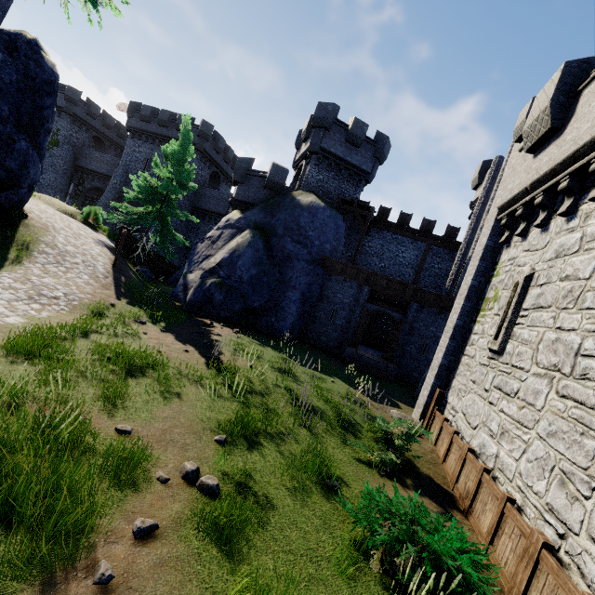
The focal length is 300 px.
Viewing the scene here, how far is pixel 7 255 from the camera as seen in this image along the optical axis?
11766mm

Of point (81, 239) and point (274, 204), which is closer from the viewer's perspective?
point (81, 239)

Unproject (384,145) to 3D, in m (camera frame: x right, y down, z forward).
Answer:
(7.05, -12.33, 24.12)

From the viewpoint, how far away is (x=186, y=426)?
19.6 ft

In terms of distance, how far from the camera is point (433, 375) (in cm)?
1087

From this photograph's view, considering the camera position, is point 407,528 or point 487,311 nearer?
point 407,528

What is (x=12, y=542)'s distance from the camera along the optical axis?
2984 millimetres

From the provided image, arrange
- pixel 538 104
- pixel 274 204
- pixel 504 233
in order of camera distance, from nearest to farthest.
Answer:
pixel 538 104
pixel 504 233
pixel 274 204

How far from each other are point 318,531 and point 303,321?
589 inches

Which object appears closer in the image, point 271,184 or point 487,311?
point 487,311

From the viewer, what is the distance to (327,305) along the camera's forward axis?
19.6 metres

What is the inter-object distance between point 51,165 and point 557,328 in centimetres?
5257

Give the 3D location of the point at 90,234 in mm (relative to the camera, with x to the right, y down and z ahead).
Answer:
(-12852, -3899, 18484)

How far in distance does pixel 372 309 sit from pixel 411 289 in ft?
8.73

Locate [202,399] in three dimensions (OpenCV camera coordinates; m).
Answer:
(-2.34, 2.50, 7.32)

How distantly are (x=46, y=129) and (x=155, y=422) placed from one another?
15191 mm

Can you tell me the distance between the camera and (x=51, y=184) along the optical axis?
38.6 meters

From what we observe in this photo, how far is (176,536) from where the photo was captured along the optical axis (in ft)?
12.0

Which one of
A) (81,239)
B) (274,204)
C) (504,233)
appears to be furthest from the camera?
(274,204)

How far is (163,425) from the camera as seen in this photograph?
574 centimetres

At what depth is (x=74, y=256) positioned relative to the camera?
14.0 metres

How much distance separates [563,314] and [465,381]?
13.2ft

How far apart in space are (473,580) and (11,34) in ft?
61.7
